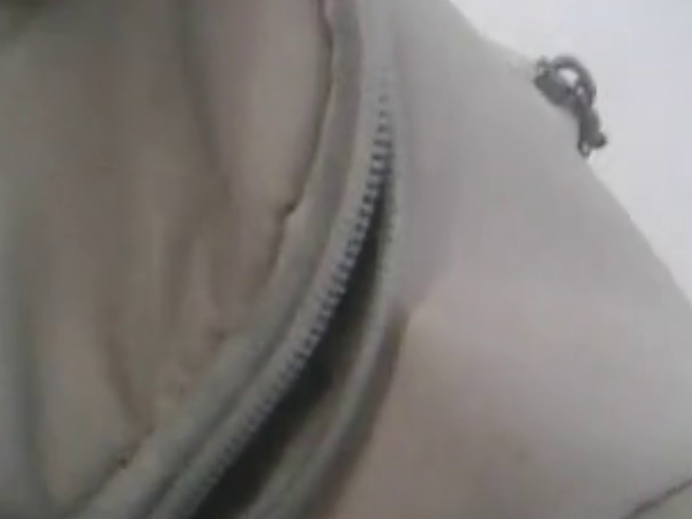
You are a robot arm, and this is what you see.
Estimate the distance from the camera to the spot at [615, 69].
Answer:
45.3 centimeters
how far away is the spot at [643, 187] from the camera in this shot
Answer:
42.9 centimeters
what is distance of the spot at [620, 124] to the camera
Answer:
44.0 centimeters
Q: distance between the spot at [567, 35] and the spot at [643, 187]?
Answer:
7.0 centimeters
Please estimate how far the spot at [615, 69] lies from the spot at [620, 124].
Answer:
2.6 centimeters
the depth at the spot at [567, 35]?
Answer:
45.3 centimeters
